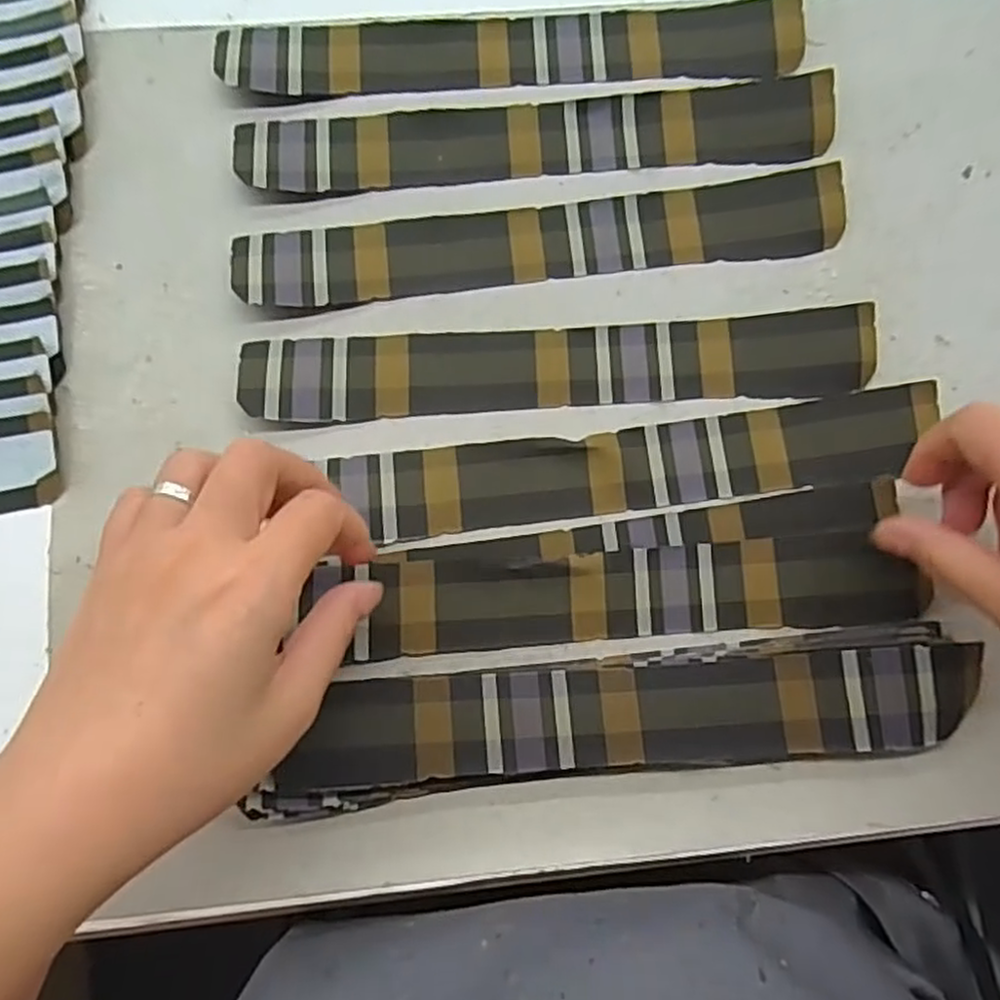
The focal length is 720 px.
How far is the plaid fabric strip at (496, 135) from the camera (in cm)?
31.5
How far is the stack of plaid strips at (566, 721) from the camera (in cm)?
26.9
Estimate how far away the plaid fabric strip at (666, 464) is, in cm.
29.2
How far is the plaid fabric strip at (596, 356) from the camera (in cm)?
30.0
